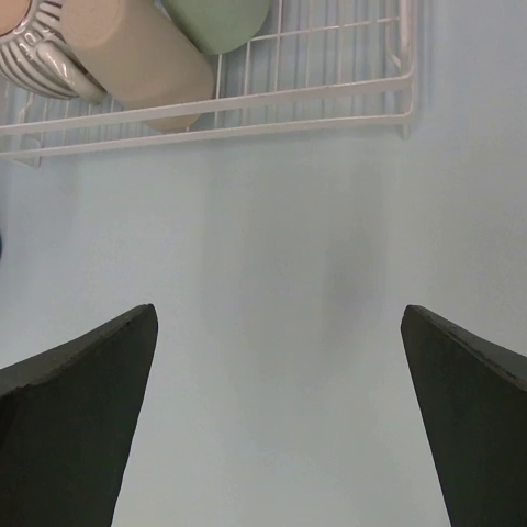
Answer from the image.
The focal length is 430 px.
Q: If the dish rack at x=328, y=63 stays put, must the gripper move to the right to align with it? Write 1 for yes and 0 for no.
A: 1
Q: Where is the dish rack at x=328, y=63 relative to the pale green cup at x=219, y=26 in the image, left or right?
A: right
